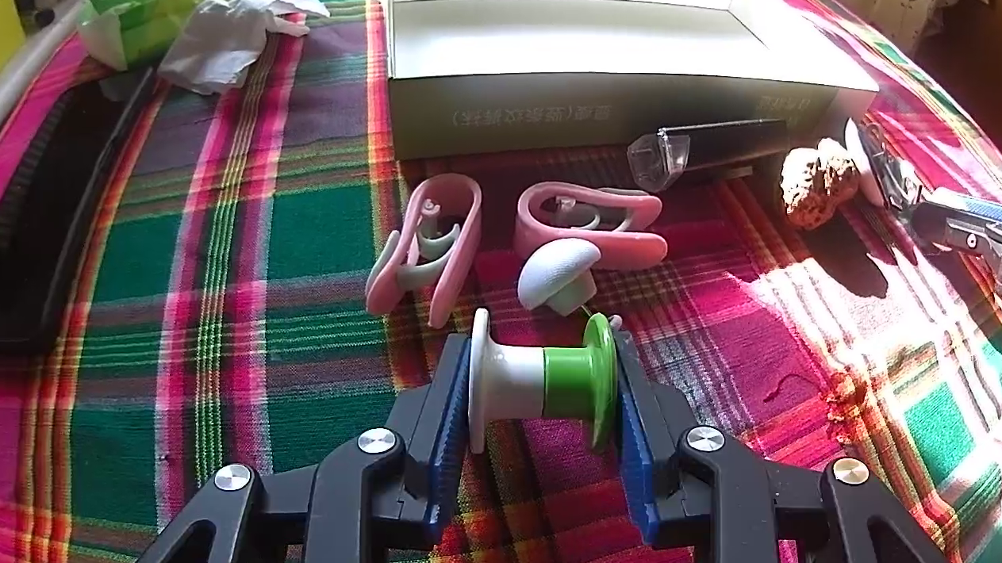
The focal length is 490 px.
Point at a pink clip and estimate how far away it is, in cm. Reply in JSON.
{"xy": [399, 271], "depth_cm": 13.0}
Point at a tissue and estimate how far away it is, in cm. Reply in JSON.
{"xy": [218, 42], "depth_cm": 19.9}
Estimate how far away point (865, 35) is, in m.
0.379
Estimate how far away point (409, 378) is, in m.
0.125
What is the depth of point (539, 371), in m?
0.101
